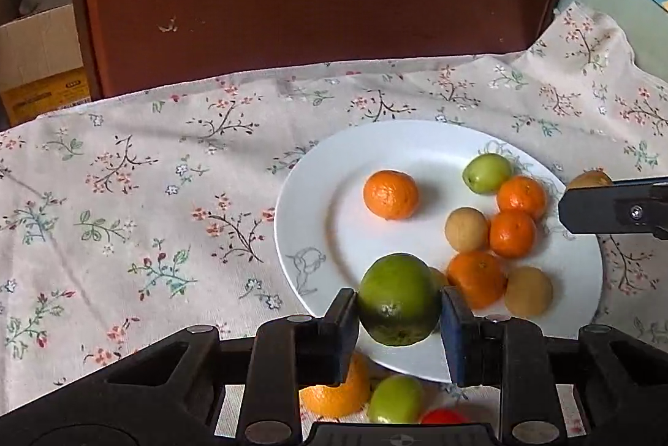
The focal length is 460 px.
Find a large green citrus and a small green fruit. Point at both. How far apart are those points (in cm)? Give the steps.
Large green citrus: at (398, 296), depth ≈ 13.9 cm
Small green fruit: at (395, 399), depth ≈ 18.5 cm
Gap in the image plane ≈ 5.9 cm
Depth gap = 18.5 - 13.9 = 4.6 cm
Straight-line distance = sqrt(gap in the image plane^2 + depth gap^2) = sqrt(5.9^2 + 4.6^2) = 7.5 cm
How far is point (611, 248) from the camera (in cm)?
30.0
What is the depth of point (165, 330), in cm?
20.6
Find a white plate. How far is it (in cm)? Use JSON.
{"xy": [328, 207], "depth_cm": 27.7}
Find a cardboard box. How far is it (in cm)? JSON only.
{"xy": [35, 59], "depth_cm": 34.3}
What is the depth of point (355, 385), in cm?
18.3
